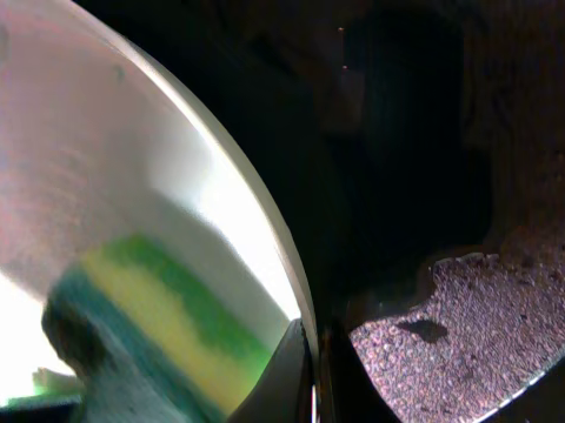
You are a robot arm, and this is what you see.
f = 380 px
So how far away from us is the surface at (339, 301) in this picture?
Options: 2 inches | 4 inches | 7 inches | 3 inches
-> 4 inches
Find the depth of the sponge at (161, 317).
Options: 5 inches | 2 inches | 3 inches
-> 5 inches
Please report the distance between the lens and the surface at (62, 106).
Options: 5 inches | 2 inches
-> 5 inches
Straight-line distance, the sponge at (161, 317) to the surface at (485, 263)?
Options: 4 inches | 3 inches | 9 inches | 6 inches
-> 4 inches
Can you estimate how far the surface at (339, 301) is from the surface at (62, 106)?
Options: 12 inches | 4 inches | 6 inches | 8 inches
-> 4 inches
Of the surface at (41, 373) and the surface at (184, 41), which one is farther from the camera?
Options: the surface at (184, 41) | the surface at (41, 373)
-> the surface at (41, 373)
